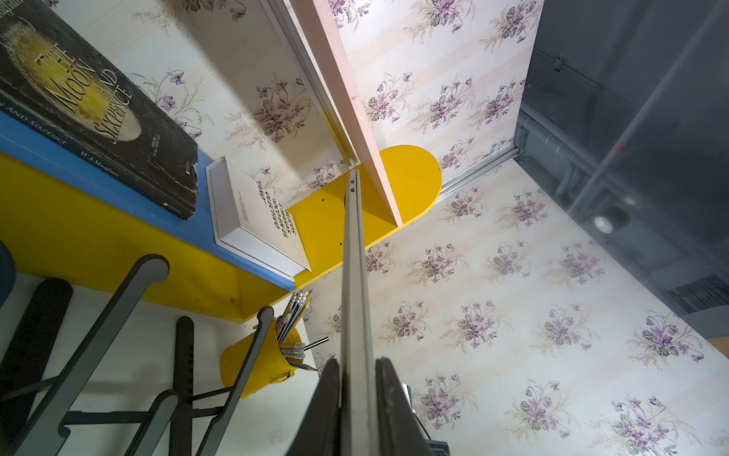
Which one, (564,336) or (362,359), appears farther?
(564,336)

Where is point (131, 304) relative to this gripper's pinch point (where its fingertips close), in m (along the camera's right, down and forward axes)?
(-0.207, 0.017, 0.136)

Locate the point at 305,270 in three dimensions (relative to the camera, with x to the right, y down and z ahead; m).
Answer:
(-0.118, 0.092, 0.558)

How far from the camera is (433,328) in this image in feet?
2.706

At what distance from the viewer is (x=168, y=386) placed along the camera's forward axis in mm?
355

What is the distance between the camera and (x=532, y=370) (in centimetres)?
70.9

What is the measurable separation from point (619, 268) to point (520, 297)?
0.283 meters

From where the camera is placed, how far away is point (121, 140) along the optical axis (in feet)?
0.897

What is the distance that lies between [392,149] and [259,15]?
35.6 cm

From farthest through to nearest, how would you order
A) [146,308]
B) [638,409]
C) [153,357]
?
[638,409]
[146,308]
[153,357]

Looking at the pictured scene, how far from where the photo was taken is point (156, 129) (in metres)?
0.334

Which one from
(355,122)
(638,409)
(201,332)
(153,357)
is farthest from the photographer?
(638,409)

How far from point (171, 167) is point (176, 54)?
19.5 cm

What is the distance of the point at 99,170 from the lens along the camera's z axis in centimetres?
25.1

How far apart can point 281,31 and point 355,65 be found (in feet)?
0.572

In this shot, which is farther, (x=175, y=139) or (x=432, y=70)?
(x=432, y=70)

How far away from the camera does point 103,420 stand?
0.223 meters

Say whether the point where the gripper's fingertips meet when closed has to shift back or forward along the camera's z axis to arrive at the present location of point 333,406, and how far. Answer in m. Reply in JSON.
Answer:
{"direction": "back", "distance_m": 0.031}

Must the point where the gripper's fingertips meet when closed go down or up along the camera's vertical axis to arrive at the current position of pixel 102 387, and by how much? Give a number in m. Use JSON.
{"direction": "down", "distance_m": 0.121}

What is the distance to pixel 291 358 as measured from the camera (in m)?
0.459

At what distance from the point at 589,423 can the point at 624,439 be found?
2.55 inches

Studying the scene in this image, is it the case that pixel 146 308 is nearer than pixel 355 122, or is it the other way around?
pixel 355 122

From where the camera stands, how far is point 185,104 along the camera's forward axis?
17.64 inches

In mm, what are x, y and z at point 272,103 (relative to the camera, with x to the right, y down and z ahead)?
(-176, -227, 512)

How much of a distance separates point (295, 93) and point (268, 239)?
286 mm

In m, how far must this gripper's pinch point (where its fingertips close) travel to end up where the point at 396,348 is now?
0.813

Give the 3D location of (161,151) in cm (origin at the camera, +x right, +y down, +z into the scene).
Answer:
(-25.2, -8.7, 32.5)
